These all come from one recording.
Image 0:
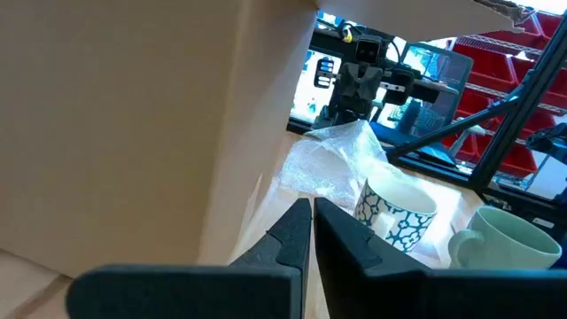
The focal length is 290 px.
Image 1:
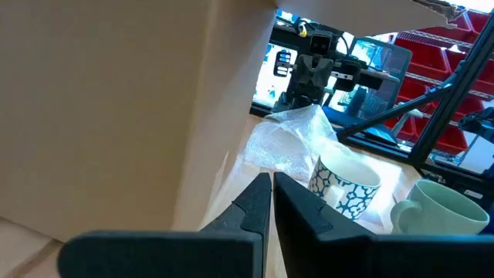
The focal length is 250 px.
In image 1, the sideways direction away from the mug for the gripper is left.
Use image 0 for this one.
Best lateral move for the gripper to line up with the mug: right.
